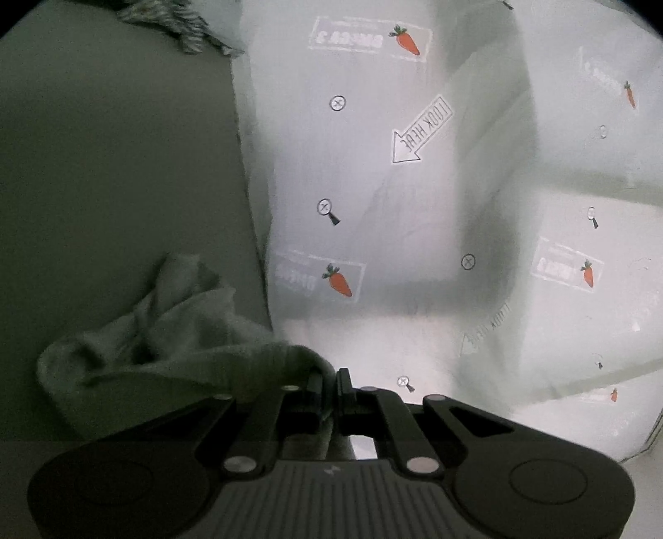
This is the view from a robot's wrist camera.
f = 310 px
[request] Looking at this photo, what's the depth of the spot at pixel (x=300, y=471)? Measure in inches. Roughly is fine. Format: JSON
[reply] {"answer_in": 2}
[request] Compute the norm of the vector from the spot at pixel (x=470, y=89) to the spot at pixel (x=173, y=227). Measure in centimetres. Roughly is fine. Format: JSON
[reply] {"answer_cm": 55}
